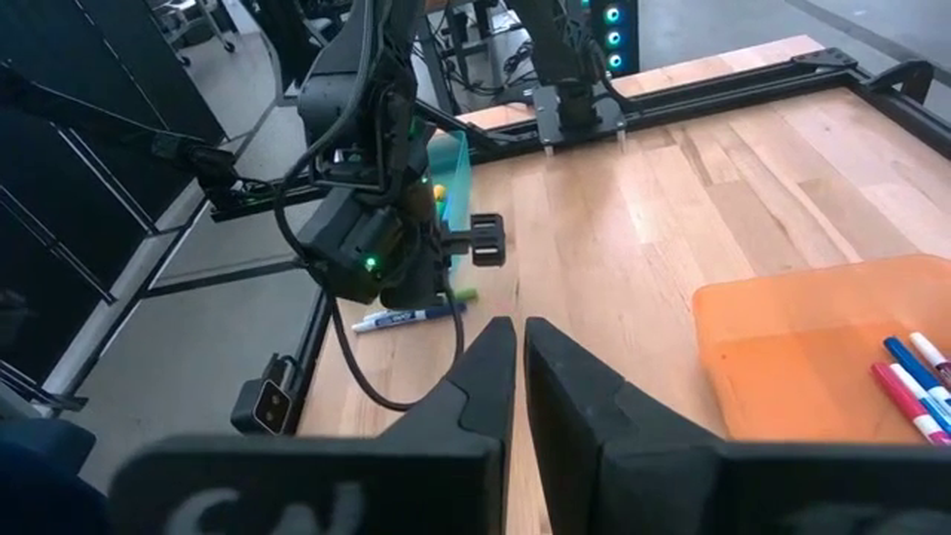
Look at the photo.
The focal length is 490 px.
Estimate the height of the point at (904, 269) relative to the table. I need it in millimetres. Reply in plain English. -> Its height is 54 mm.
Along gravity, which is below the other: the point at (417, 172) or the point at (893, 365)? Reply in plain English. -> The point at (893, 365) is lower.
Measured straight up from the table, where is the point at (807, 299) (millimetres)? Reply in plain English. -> It's 30 mm up.
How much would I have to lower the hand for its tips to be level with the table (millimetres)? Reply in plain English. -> I'd estimate 301 mm.
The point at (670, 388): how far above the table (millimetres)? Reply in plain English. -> It's 0 mm up.
